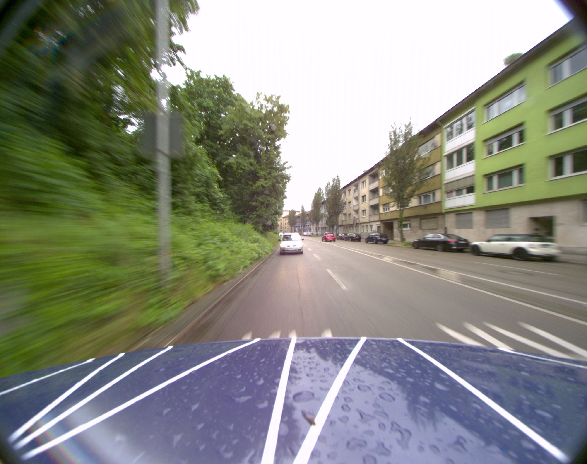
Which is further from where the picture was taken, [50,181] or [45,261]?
[50,181]

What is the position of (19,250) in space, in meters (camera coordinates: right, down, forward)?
(-2.72, 0.16, 2.04)

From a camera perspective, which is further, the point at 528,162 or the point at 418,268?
the point at 528,162

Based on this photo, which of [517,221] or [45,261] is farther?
[517,221]

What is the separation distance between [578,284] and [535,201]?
10.7 m

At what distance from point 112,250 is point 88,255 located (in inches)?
13.0

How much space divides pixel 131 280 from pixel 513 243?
53.7ft

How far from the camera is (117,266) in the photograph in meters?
3.05

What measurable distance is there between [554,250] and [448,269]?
711 cm

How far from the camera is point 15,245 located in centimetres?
220

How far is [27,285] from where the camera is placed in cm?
207

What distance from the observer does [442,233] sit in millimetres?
21912

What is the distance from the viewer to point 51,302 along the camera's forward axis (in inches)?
89.8

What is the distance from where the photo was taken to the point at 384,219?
33678 millimetres

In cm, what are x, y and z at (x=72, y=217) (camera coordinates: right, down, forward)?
(-401, -31, 372)

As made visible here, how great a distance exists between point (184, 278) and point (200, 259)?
1230mm

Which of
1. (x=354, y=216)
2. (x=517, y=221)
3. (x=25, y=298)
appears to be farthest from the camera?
(x=354, y=216)

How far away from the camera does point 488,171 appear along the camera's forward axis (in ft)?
54.1

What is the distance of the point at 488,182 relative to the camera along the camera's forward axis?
17.0 m

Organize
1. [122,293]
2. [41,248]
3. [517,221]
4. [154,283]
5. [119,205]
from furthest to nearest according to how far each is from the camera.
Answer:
[517,221], [119,205], [154,283], [122,293], [41,248]

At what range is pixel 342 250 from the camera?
17531mm

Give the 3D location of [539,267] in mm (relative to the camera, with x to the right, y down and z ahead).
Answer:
(11605, 1556, 9774)

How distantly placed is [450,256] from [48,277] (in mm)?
17570
